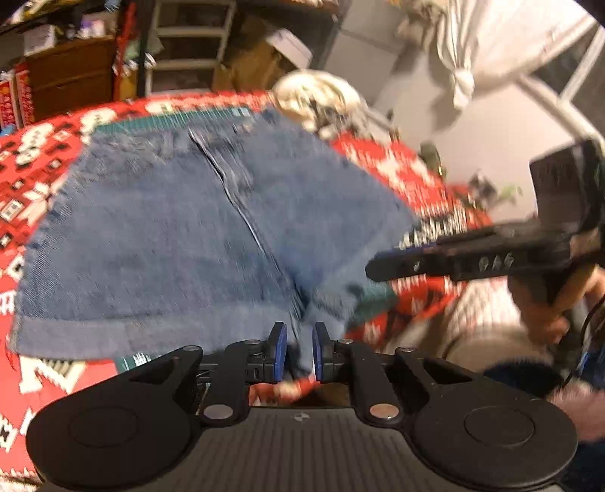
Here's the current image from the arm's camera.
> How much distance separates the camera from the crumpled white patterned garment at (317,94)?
~46.1 centimeters.
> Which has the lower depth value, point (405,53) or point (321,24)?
Point (321,24).
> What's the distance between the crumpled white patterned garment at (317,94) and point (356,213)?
~27.0 centimeters.
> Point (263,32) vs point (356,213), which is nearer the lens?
Point (356,213).
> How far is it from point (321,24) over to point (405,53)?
~61.5 centimeters.
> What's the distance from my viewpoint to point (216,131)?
~38.5 centimeters.
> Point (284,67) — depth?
~127.5 centimeters.
